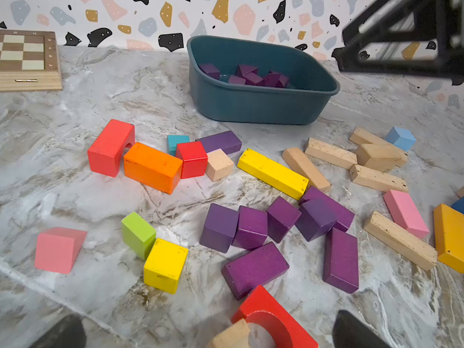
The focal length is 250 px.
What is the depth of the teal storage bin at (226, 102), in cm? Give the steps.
Actual size ~ 22.3 cm
Edges: (189, 75), (336, 93)
Size in the image = sqrt((336 - 189)**2 + (93 - 75)**2) = 148 px
Distance = focal length * actual size / size in the image = 250 * 22.3 / 148 = 37.7 cm
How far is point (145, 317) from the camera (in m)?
0.194
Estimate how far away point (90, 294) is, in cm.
19.6
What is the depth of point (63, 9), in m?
0.453
